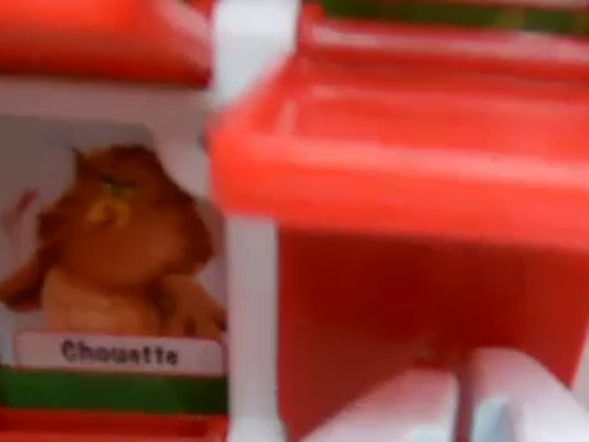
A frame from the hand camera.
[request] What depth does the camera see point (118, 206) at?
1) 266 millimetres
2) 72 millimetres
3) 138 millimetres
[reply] 2) 72 millimetres
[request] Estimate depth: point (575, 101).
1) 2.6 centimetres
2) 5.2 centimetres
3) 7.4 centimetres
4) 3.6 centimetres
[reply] 2) 5.2 centimetres
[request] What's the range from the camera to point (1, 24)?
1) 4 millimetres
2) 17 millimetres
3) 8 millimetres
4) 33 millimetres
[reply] 4) 33 millimetres
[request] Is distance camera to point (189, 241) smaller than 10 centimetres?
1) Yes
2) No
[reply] 1) Yes
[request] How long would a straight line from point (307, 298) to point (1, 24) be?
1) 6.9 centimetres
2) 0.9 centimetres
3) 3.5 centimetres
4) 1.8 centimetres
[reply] 3) 3.5 centimetres
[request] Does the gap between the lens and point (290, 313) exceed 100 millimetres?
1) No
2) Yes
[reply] 1) No
